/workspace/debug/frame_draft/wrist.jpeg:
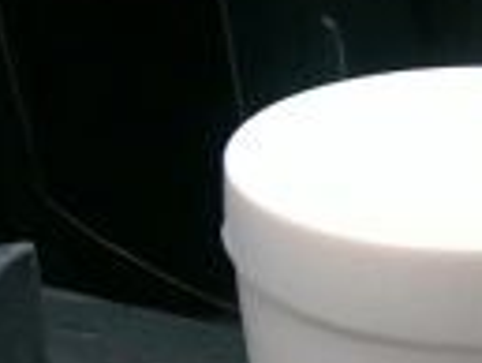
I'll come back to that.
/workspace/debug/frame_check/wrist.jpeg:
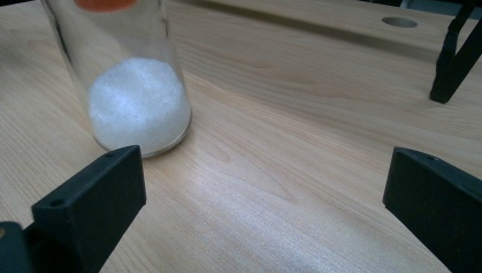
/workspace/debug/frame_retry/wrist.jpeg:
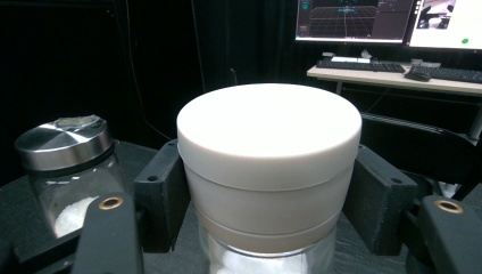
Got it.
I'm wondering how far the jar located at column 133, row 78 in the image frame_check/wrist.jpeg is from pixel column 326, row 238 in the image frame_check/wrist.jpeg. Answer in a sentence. The real-world distance between pixel column 326, row 238 in the image frame_check/wrist.jpeg and the jar located at column 133, row 78 in the image frame_check/wrist.jpeg is approximately 0.18 metres.
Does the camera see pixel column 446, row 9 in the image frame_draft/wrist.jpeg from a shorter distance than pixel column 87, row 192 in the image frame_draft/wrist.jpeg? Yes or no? no
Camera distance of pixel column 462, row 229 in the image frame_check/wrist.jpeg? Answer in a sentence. Looking through the camera, pixel column 462, row 229 in the image frame_check/wrist.jpeg is about 0.07 metres away.
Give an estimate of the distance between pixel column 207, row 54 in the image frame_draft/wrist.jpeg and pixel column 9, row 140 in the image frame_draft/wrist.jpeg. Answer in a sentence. Pixel column 9, row 140 in the image frame_draft/wrist.jpeg lies at a distance from pixel column 207, row 54 in the image frame_draft/wrist.jpeg of about 0.36 metres.
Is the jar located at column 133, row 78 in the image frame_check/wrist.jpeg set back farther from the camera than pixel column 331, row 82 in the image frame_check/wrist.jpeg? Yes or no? no
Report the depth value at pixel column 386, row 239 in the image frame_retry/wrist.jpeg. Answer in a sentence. From where the picture was taken, pixel column 386, row 239 in the image frame_retry/wrist.jpeg is about 0.07 metres away.
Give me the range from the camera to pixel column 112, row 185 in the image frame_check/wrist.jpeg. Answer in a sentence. Pixel column 112, row 185 in the image frame_check/wrist.jpeg has a depth from the camera of 0.07 metres.
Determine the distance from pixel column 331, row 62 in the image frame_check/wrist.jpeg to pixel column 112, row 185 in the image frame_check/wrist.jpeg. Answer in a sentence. The direct distance between pixel column 331, row 62 in the image frame_check/wrist.jpeg and pixel column 112, row 185 in the image frame_check/wrist.jpeg works out to 0.38 metres.
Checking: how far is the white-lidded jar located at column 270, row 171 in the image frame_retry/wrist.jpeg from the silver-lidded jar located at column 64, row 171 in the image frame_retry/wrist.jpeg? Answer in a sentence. The 3D distance between the white-lidded jar located at column 270, row 171 in the image frame_retry/wrist.jpeg and the silver-lidded jar located at column 64, row 171 in the image frame_retry/wrist.jpeg comes to 0.16 metres.
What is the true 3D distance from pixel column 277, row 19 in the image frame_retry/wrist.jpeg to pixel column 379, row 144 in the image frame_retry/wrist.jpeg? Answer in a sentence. The distance of pixel column 277, row 19 in the image frame_retry/wrist.jpeg from pixel column 379, row 144 in the image frame_retry/wrist.jpeg is about 1.84 metres.
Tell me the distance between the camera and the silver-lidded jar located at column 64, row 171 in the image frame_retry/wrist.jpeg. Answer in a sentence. From the lens, the silver-lidded jar located at column 64, row 171 in the image frame_retry/wrist.jpeg is about 0.16 metres away.
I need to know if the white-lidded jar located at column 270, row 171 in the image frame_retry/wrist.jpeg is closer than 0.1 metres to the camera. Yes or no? yes
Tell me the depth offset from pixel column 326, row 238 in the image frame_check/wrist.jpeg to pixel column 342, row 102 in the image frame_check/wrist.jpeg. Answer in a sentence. Measured from the camera, pixel column 342, row 102 in the image frame_check/wrist.jpeg sits behind pixel column 326, row 238 in the image frame_check/wrist.jpeg by 0.13 metres.
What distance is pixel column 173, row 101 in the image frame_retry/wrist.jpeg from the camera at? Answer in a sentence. From the lens, pixel column 173, row 101 in the image frame_retry/wrist.jpeg is about 1.25 metres away.
